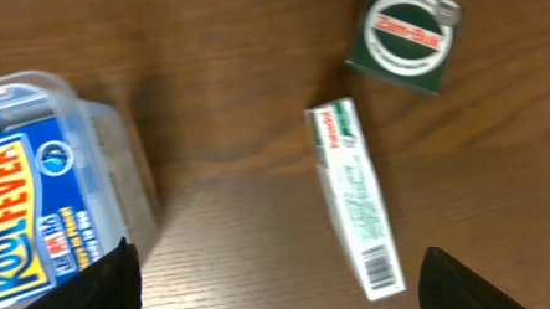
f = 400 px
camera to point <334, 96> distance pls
about 28.2 centimeters

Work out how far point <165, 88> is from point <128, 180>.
about 6.9 centimeters

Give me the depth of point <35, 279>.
about 25.0 centimeters

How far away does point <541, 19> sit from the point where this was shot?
about 28.4 centimeters

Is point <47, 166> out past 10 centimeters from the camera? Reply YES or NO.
YES

